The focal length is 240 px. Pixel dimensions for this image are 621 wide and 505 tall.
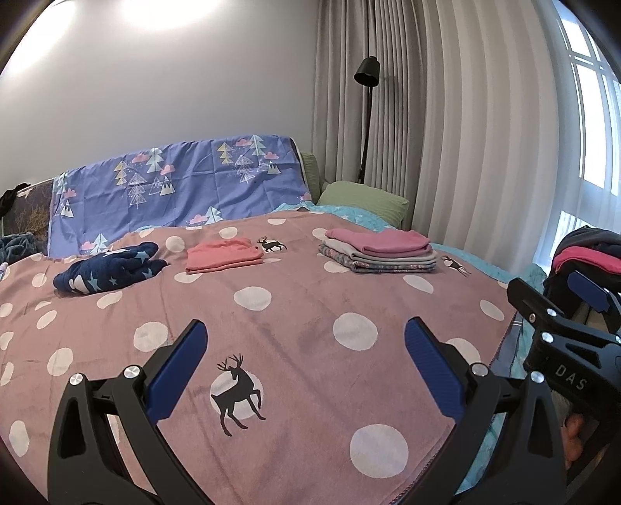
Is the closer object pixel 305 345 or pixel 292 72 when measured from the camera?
pixel 305 345

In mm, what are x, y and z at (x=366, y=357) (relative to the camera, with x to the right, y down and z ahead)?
(83, 149, 305)

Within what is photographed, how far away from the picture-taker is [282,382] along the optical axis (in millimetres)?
274

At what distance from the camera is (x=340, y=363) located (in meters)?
0.299

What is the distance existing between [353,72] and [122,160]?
1433 millimetres

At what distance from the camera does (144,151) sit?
95.5 centimetres

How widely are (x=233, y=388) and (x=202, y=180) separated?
1109 millimetres

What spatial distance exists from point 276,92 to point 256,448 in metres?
1.790

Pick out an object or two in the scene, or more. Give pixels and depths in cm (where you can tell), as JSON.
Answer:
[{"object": "polka-dot blanket", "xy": [294, 310], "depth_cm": 39.3}, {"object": "folded coral garment", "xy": [223, 255]}, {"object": "crumpled navy star garment", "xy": [108, 269], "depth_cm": 43.7}]

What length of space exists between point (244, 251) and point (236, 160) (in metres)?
0.803

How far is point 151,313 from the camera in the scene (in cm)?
36.6

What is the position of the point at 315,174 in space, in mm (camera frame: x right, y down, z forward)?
(52, -502, 1517)

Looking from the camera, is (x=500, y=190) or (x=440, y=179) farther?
(x=440, y=179)

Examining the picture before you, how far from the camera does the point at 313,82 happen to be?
149.4cm

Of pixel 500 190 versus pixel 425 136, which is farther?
pixel 425 136

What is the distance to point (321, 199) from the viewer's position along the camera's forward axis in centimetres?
140.1

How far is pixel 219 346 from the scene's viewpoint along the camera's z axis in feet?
1.040

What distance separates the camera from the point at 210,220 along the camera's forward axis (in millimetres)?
1089
